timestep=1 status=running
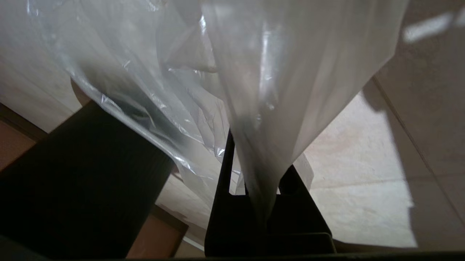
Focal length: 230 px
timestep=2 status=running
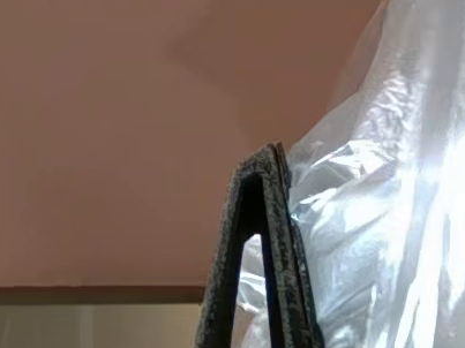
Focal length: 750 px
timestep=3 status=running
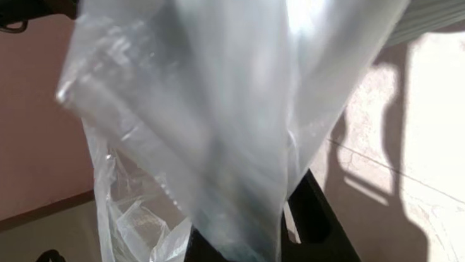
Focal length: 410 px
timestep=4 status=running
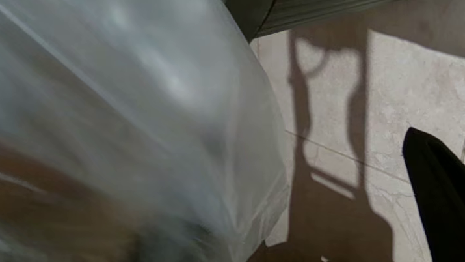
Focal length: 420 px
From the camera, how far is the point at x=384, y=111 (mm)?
443 millimeters.
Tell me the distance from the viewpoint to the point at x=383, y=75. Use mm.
430 millimeters.
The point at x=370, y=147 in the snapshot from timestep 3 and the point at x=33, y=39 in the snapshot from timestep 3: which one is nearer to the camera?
The point at x=370, y=147 in the snapshot from timestep 3.
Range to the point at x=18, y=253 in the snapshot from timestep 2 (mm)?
776 millimeters.
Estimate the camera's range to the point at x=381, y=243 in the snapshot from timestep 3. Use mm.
568 millimeters.
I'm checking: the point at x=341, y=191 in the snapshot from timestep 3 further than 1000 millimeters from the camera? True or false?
False.
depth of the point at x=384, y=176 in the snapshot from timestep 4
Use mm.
465 millimeters.
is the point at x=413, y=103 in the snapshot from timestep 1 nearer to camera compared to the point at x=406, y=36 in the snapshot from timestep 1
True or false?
False.
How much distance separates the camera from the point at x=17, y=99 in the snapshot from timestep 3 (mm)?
712 millimeters.
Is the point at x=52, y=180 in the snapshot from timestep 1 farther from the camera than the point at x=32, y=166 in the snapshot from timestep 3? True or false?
False.
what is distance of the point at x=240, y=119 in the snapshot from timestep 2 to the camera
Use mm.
763 millimeters.
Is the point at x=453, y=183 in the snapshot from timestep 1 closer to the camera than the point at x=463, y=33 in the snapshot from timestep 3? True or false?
True.
